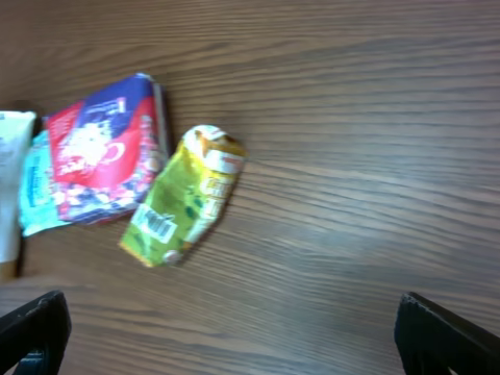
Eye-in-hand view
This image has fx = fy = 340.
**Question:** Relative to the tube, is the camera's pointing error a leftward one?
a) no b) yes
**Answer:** a)

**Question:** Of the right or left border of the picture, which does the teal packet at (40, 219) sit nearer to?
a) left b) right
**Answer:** a)

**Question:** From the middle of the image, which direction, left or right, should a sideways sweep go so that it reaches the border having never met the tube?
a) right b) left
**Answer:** a)

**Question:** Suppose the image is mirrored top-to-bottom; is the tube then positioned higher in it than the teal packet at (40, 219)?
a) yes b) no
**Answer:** b)

